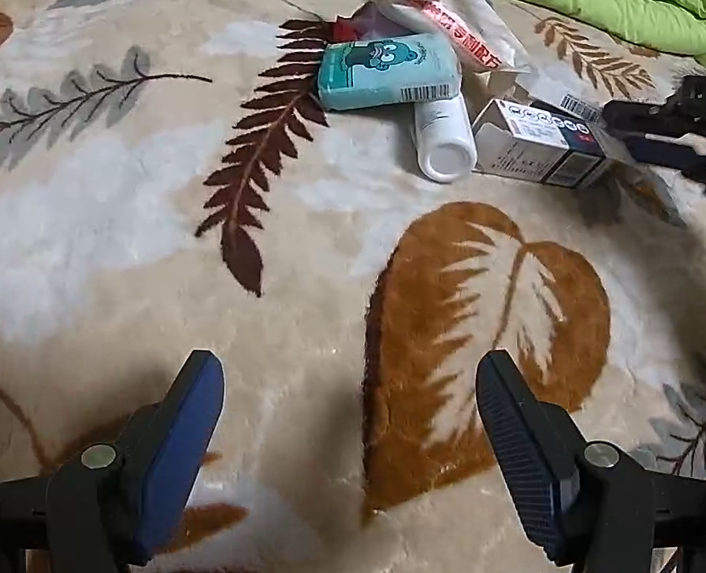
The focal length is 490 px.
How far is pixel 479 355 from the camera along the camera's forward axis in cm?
18.6

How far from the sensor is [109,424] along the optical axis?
0.134m

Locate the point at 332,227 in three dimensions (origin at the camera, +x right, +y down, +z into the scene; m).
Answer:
(-0.009, -0.025, 0.205)

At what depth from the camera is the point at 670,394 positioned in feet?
0.642

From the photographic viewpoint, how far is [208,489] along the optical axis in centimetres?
13.4

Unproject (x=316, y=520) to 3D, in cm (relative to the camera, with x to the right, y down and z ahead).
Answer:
(-1.1, 7.3, 13.7)

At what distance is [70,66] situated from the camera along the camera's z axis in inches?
8.60

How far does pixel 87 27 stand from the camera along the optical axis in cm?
23.8

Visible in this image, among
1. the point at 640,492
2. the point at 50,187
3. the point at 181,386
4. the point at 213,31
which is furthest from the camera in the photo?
the point at 213,31

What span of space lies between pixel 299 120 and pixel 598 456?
21.5 cm

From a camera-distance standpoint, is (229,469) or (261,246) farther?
(261,246)

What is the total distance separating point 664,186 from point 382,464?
30.0 centimetres

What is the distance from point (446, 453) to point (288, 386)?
0.193 feet

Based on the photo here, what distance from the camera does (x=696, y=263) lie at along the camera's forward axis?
26.1 centimetres

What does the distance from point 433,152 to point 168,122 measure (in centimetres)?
13.1

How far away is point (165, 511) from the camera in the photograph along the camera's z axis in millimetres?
78

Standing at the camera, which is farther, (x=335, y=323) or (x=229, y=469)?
(x=335, y=323)

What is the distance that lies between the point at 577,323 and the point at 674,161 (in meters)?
0.143

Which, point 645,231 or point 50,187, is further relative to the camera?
point 645,231

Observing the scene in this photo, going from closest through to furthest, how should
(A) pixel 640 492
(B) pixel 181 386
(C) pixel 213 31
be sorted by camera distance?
(A) pixel 640 492
(B) pixel 181 386
(C) pixel 213 31

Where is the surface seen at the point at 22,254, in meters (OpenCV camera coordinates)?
(-0.128, -0.009, 0.157)

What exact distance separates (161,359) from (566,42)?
0.466 meters

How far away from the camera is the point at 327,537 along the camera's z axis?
0.136 m
